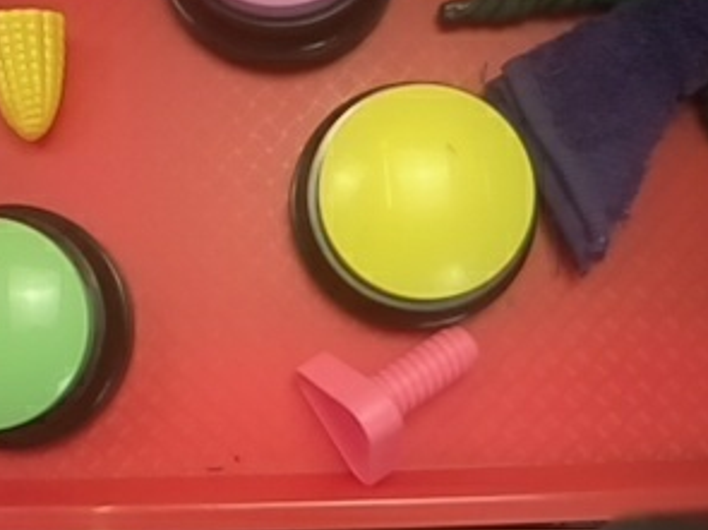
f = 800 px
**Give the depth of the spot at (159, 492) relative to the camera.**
28.1 centimeters

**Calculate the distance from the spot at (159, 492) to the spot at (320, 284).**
9.9 centimeters

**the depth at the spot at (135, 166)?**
30.1 centimeters

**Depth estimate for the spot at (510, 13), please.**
32.0 centimeters

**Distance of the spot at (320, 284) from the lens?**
30.3 centimeters

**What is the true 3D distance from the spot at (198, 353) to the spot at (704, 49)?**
22.9 centimeters

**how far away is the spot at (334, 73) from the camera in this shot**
31.6 centimeters

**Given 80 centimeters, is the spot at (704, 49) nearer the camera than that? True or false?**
True

